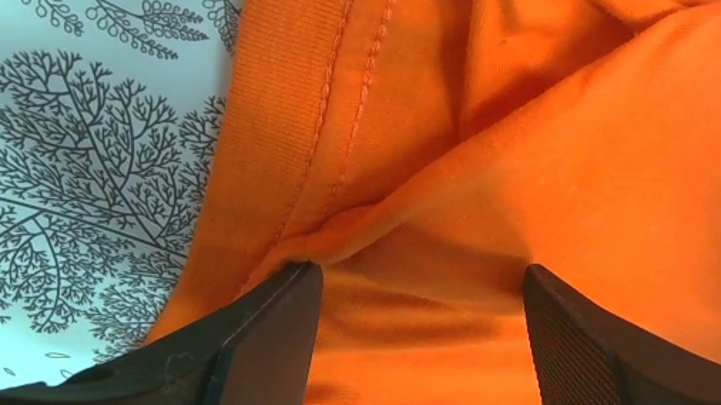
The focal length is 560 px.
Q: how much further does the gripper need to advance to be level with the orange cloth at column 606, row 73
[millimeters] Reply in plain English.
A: The orange cloth at column 606, row 73 is 17 millimeters ahead.
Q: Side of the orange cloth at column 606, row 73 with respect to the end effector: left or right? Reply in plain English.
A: Pretty sure it's right.
